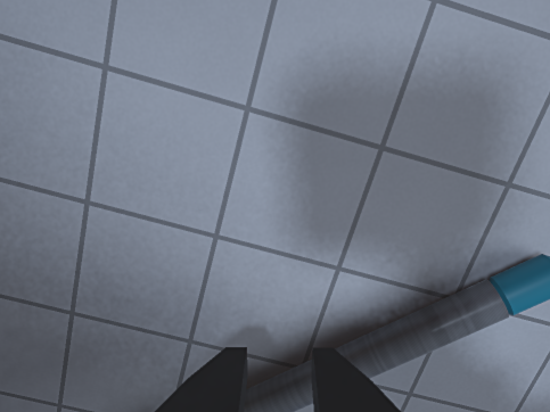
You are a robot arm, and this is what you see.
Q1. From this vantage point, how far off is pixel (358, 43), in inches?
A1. approx. 3.5 in

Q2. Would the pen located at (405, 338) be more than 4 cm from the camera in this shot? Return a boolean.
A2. true

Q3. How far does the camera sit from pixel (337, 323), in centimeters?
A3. approx. 10.7 cm

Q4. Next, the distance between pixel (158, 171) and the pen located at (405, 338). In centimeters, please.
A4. approx. 6.6 cm

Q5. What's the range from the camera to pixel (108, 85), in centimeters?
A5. approx. 9.2 cm

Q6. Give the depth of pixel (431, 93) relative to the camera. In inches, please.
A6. approx. 3.6 in

